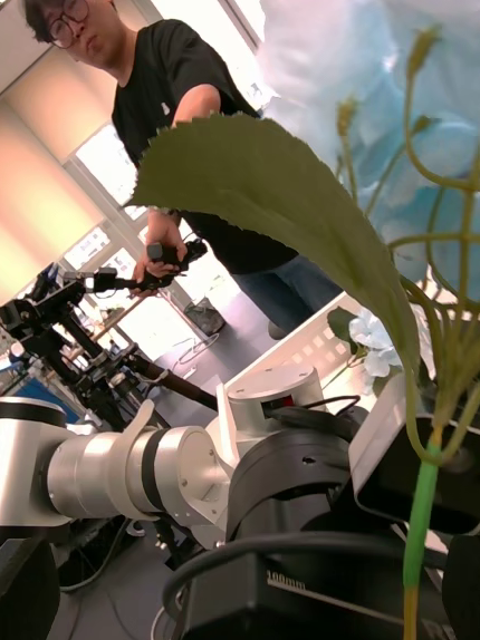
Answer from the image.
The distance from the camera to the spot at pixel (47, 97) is 370 cm.
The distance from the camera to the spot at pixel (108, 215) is 413 cm.
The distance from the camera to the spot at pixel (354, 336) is 67 cm.
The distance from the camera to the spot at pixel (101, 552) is 223 cm.
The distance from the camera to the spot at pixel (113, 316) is 424 cm.
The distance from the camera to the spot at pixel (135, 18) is 360 cm.
